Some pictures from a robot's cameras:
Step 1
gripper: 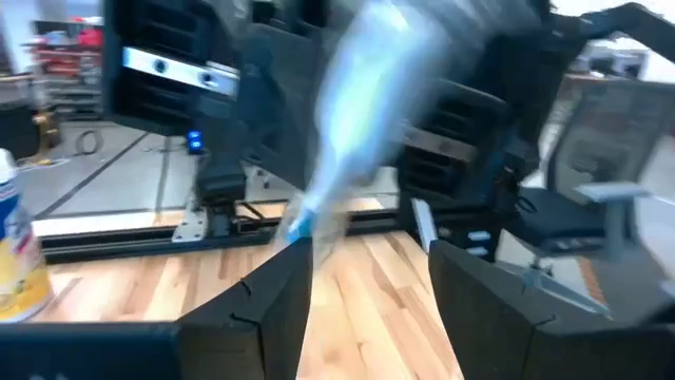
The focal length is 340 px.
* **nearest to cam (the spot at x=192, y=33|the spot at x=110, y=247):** spot at x=192, y=33
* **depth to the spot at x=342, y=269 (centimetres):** 65.4
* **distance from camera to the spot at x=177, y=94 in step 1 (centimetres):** 17.1
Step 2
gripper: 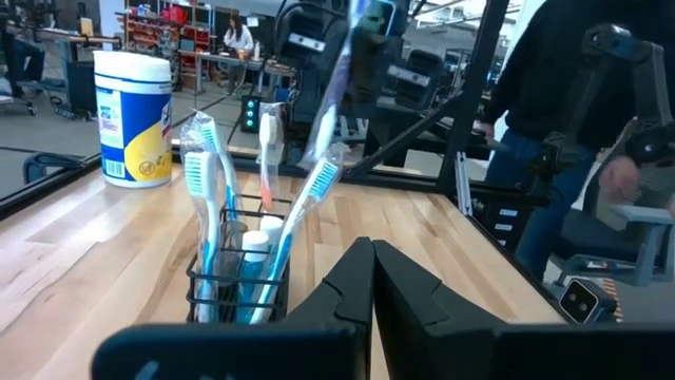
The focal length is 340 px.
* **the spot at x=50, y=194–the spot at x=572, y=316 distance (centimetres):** 80.8
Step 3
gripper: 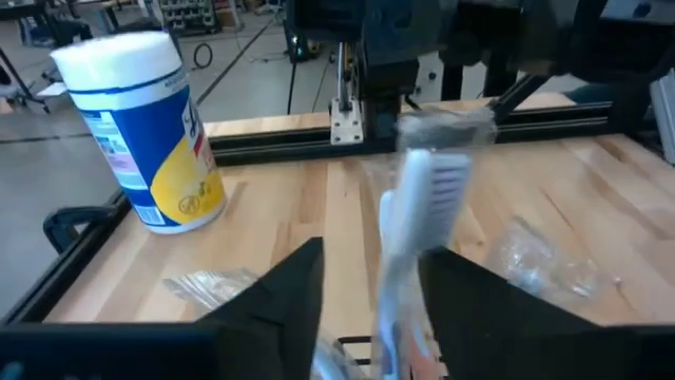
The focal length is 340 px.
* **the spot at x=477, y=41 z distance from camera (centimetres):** 16.3
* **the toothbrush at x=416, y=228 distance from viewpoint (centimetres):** 10.7
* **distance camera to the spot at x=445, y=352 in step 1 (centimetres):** 47.1
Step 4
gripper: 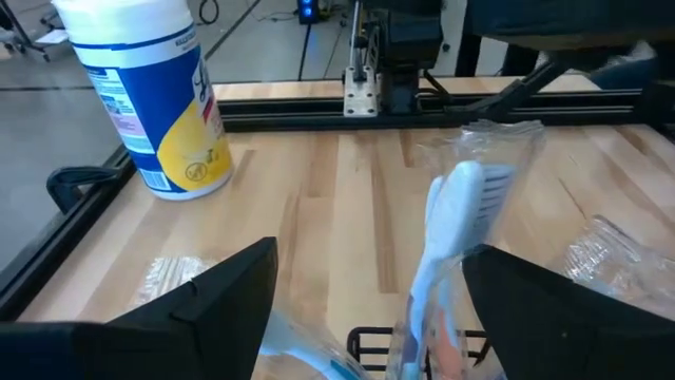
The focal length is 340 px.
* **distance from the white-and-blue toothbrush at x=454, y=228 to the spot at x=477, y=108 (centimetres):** 50.9
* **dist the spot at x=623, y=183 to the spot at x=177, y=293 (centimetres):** 53.0
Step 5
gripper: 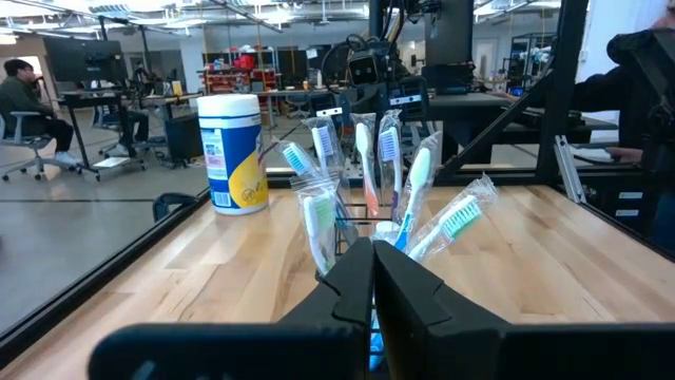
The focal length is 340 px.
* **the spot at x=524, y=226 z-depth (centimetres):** 59.6
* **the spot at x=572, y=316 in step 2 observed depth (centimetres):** 45.2
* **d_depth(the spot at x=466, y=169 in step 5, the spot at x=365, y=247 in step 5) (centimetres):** 76.5
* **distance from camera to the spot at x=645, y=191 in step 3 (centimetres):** 43.2
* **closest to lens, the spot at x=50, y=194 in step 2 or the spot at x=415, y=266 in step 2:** spot at x=415, y=266 in step 2
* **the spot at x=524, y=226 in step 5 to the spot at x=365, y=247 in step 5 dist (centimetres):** 58.9
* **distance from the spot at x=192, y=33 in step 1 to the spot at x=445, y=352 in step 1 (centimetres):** 47.9
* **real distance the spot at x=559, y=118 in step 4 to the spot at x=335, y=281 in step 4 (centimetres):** 46.3
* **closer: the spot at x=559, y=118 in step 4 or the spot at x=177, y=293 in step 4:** spot at x=177, y=293 in step 4
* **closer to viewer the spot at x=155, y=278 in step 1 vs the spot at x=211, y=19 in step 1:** spot at x=211, y=19 in step 1
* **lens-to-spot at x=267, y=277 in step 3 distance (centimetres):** 7.8
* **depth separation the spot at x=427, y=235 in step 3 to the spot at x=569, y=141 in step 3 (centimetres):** 45.3
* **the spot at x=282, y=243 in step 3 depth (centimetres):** 41.6
